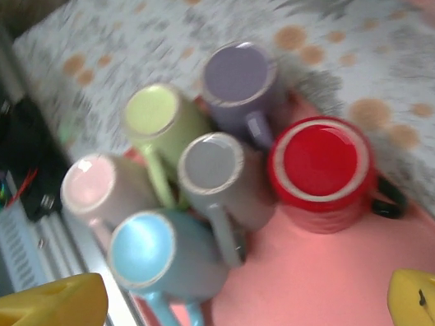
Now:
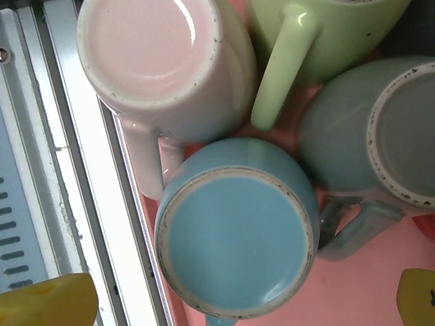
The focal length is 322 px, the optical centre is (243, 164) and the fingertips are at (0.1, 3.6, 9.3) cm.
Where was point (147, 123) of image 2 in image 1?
[98, 217]
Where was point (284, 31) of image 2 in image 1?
[146, 157]
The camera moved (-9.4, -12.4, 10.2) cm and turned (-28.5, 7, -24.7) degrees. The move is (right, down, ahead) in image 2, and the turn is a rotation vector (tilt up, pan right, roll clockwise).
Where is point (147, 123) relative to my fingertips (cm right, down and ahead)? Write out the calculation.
In image 1: (98, 217)
Lens distortion: small
With the camera's turn undone = (98, 217) rotated by (28.5, -7, 24.7) degrees = (58, -35)
Parallax in y = -35 - 123 = -158 px
Pixels from centre = -35 - 164 = -199 px
Depth = (focal length * move down - pixels from centre * move ahead) / parallax = (322 * (-12.4) - (-199) * 10.2) / (-158) = (-3992.8 - (-2029.8)) / (-158) = -1963 / (-158) = 12.4 cm
Right of the camera = (x - centre x) * depth / focal length = (147 - 243) * 12.4 / 322 = -3.7 cm
Down from the camera = (y - centre y) * depth / focal length = (123 - 164) * 12.4 / 322 = -1.6 cm
Offset = (right, down, depth) - fingertips = (-3.7, -1.6, 12.4) - (0.1, 3.6, 9.3) = (-3.8, -5.2, 3.1) cm
Between the fingers? no
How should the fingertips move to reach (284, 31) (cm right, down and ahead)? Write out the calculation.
In image 1: (146, 157)
Lens distortion: small
With the camera's turn undone = (146, 157) rotated by (28.5, -7, 24.7) degrees = (133, -84)
Parallax in x = 133 - 284 = -151 px
Pixels from centre = 133 - 243 = -110 px
Depth = (focal length * move right - pixels from centre * move ahead) / parallax = (322 * (-9.4) - (-110) * 10.2) / (-151) = (-3026.8 - (-1122)) / (-151) = -1904.8 / (-151) = 12.6 cm
Right of the camera = (x - centre x) * depth / focal length = (284 - 243) * 12.6 / 322 = 1.6 cm
Down from the camera = (y - centre y) * depth / focal length = (31 - 164) * 12.6 / 322 = -5.2 cm
Offset = (right, down, depth) - fingertips = (1.6, -5.2, 12.6) - (0.1, 3.6, 9.3) = (1.5, -8.8, 3.3) cm
Between the fingers? no
